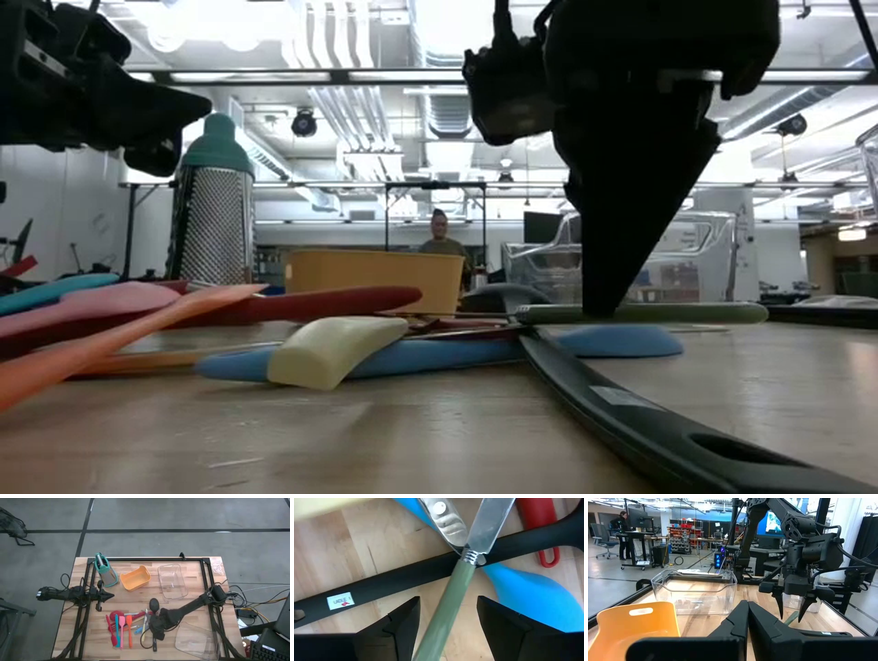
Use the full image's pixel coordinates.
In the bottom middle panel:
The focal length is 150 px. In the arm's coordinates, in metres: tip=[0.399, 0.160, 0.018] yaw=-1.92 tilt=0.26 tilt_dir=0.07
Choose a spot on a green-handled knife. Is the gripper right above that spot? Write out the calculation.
Green-handled knife: at (448, 595)
Where the gripper would land: (452, 603)
Error right in the image ≈ -0.003 m
Error up in the image ≈ 0.008 m
Image right, in the arm's axes = (cos(yaw), sin(yaw)) = (cos(-1.92), sin(-1.92)) = (-0.342, -0.940)
Image up, in the arm's axes = (-sin(yaw), cos(yaw)) = (0.940, -0.342)
Move = error right × image right + error up × image up = -0.003 × (-0.342, -0.940) + 0.008 × (0.940, -0.342) = (0.009, 0.000) m
Goal = tip + move = (0.399, 0.160) + (0.009, 0.000) = (0.408, 0.160) m
Distance to move = √(0.009² + 0.000²) = 0.009 m
Lined up (within 0.02 m)? 0.009 < 0.02, so yes
